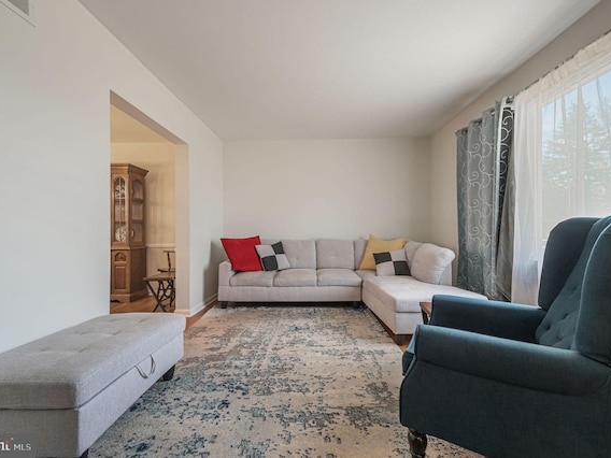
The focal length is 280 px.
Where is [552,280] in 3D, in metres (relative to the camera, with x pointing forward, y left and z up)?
(1.42, -1.24, -0.26)

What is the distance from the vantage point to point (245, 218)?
4.65m

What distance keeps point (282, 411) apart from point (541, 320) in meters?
1.44

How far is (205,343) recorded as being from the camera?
257 cm

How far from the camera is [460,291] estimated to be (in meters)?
2.77

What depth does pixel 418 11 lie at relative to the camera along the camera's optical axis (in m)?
1.82

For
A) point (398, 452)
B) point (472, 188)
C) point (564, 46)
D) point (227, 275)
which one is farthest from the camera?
point (227, 275)

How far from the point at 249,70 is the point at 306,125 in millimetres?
1508

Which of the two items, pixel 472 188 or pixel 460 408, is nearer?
pixel 460 408

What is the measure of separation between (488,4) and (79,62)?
8.64 feet

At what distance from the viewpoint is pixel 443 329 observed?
104 cm

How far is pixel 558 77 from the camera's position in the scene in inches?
77.4

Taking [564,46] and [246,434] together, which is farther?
[564,46]

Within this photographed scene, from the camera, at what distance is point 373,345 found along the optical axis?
98.8 inches

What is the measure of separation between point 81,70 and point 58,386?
1885 mm

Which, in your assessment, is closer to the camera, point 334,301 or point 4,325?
point 4,325

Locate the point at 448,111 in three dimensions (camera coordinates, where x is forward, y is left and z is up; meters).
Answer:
(3.51, -1.77, 1.46)

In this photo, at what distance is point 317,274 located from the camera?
3.88 metres

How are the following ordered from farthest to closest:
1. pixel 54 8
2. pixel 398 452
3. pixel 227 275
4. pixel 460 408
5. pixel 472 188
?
pixel 227 275 > pixel 472 188 > pixel 54 8 > pixel 398 452 > pixel 460 408

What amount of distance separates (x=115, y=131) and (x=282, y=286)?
3241 millimetres

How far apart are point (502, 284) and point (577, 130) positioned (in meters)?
1.33

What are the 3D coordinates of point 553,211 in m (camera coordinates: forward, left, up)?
(2.07, -1.82, 0.13)

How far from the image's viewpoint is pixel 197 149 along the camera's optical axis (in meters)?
3.68
